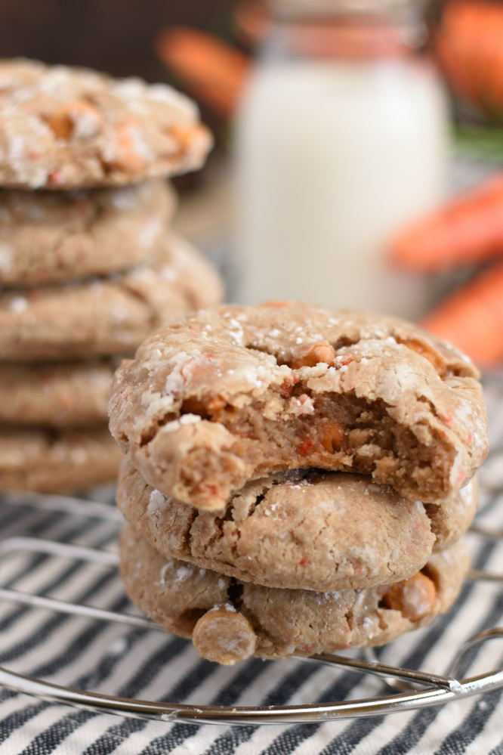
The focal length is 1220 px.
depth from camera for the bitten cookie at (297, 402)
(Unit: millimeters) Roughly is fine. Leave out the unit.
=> 224
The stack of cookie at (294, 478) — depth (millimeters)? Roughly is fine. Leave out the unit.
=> 231
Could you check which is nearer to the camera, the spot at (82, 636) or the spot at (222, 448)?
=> spot at (222, 448)
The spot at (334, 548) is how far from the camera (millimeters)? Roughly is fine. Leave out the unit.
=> 217
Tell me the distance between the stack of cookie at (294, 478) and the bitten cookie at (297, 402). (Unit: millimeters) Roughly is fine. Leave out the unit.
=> 16
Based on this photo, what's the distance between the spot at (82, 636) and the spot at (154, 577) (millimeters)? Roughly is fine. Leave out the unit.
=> 36
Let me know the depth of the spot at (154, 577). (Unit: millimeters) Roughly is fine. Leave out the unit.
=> 239
